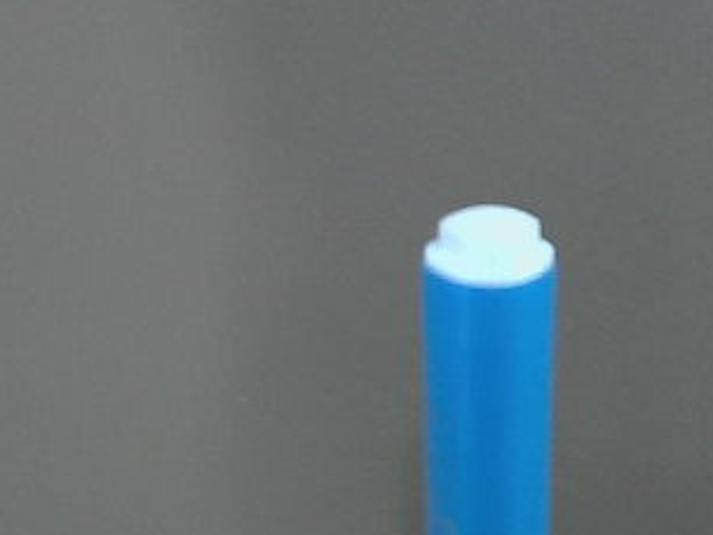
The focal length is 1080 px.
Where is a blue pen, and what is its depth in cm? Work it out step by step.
Location: (489, 261)
Opposite edges: (428, 491), (547, 491)
Size in the image = 547 - 428 = 119 px
Real size: about 1.7 cm
Depth = focal length * real size / size in the image = 1080 * 1.7 / 119 = 15.4 cm
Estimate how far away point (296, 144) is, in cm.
29.9
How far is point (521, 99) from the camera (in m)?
0.286
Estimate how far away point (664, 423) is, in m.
0.279
